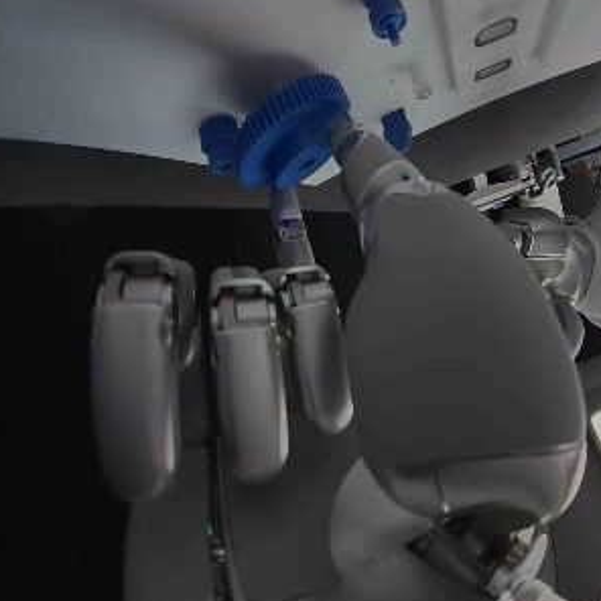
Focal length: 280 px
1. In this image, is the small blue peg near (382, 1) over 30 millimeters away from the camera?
yes
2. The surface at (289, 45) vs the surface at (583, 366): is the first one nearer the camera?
yes
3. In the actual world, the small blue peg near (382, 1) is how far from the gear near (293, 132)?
60 millimeters
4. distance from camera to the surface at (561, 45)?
84 millimeters
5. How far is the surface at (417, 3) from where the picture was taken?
76 millimeters
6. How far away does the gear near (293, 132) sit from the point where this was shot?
114 millimeters
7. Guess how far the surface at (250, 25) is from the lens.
80 millimeters
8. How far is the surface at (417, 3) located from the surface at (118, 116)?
140 millimeters
